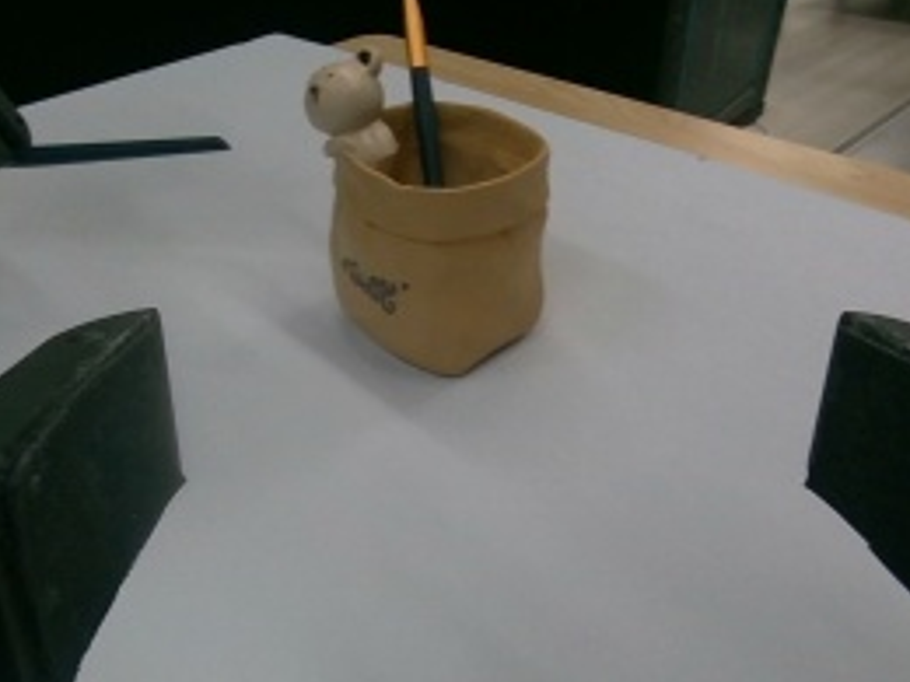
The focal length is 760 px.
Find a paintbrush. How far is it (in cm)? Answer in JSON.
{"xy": [425, 117], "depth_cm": 28.3}
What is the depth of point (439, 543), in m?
0.225
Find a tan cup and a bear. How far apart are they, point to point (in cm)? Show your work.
Tan cup: at (435, 246), depth ~ 24.8 cm
Bear: at (344, 89), depth ~ 24.8 cm
Gap in the image plane ~ 6.0 cm
Depth gap = 24.8 - 24.8 = 0.0 cm
Straight-line distance = sqrt(gap in the image plane**2 + depth gap**2) = sqrt(6.0**2 + 0.0**2) = 6.0 cm
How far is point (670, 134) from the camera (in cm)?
49.7
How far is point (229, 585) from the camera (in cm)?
21.7
